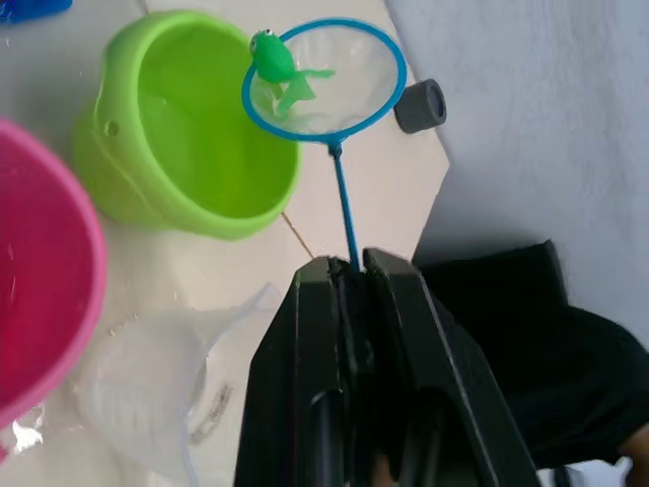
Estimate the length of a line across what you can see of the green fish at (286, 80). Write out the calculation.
Physical size: about 3.4 cm
Edges: (252, 58), (314, 98)
Apparent size = sqrt((314 - 252)^2 + (98 - 58)^2) = 74 px
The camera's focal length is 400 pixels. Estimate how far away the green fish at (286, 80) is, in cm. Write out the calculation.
Depth = focal length * physical size / apparent size = 400 * 3.4 / 74 = 18.4 cm
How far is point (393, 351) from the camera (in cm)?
6.3
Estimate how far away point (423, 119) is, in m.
0.532
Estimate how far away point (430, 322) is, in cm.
6.4
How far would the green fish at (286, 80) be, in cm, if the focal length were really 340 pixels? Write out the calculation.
Depth = focal length * physical size / apparent size = 340 * 3.4 / 74 = 15.6 cm
